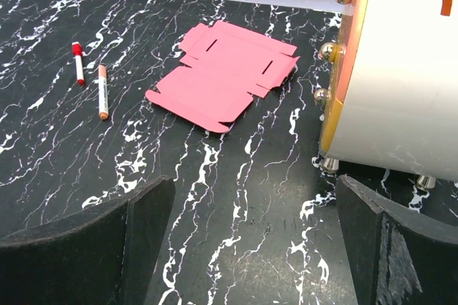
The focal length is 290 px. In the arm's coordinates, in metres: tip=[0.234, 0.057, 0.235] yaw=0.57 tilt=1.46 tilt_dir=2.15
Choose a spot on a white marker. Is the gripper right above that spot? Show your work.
White marker: pixel (104, 108)
Where the gripper would land: (267, 269)
Offset right in the image: about -0.260 m
Offset up in the image: about 0.244 m
Image right, in the arm's axes = (cos(yaw), sin(yaw)) = (cos(0.57), sin(0.57)) = (0.842, 0.540)
Image up, in the arm's axes = (-sin(yaw), cos(yaw)) = (-0.540, 0.842)
Move = offset right * image right + offset up * image up = -0.260 * (0.842, 0.540) + 0.244 * (-0.540, 0.842) = (-0.351, 0.065) m
Goal = tip + move = (0.234, 0.057) + (-0.351, 0.065) = (-0.117, 0.122) m
Distance to move = sqrt((-0.351)^2 + 0.065^2) = 0.357 m
Lined up (within 0.02 m)? 0.357 >= 0.02, so no
